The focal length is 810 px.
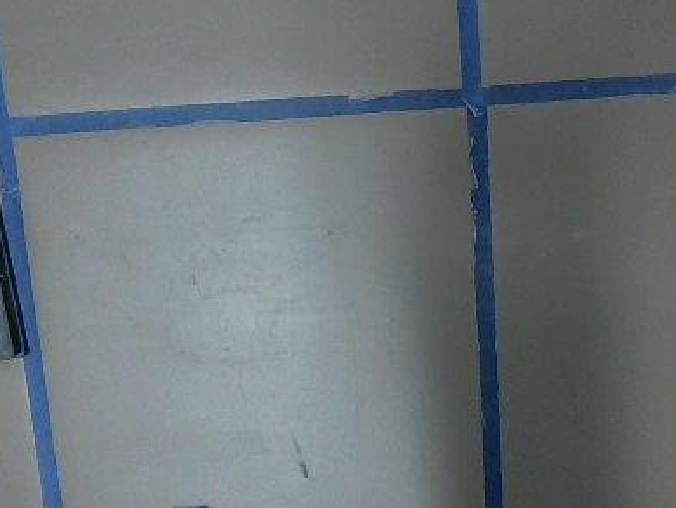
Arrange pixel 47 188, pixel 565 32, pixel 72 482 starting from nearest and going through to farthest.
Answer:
1. pixel 565 32
2. pixel 47 188
3. pixel 72 482

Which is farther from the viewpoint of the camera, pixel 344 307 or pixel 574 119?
pixel 344 307

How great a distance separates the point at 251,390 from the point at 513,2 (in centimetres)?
24.3

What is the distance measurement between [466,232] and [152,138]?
0.168m

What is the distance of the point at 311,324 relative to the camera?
429 millimetres

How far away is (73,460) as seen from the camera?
1.482 feet

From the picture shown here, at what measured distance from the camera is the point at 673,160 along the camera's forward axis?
1.318ft

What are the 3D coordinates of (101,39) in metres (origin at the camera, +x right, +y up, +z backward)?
(-0.117, 0.107, -0.407)

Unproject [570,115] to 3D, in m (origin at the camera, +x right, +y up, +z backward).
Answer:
(0.118, 0.070, -0.400)

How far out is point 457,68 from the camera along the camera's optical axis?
0.399 meters

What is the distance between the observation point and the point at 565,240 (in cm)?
41.3

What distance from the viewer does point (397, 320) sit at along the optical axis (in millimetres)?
426

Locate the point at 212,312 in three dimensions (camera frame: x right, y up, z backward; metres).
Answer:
(-0.066, -0.031, -0.431)

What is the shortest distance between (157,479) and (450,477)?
0.160 m

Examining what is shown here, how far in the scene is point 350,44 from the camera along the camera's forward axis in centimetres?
40.0

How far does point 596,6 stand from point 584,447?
233mm

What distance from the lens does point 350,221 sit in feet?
1.370

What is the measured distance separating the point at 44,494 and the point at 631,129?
370 mm

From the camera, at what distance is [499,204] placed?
411 mm

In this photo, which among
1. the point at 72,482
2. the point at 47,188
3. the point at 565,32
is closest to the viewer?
the point at 565,32

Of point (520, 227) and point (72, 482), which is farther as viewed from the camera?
point (72, 482)

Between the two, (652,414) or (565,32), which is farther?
(652,414)

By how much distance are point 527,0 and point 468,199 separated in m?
0.103
